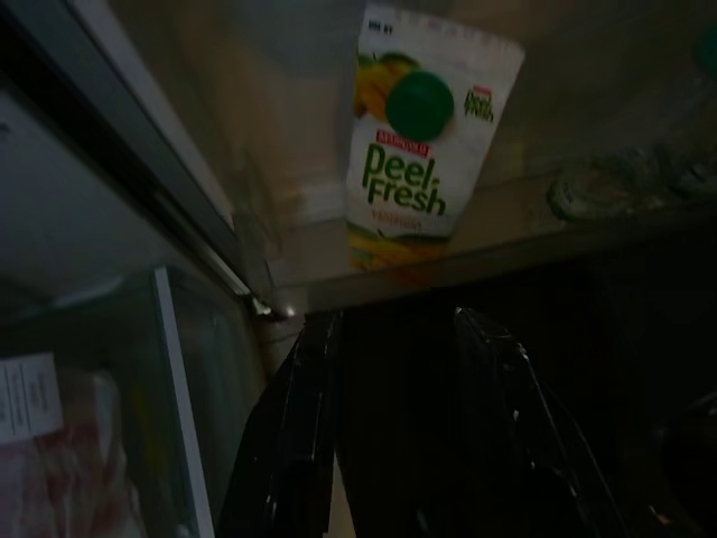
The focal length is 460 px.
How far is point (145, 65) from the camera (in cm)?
21.3
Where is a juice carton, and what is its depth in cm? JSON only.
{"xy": [425, 135], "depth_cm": 22.7}
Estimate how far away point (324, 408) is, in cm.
7.4
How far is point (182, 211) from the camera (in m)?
0.337
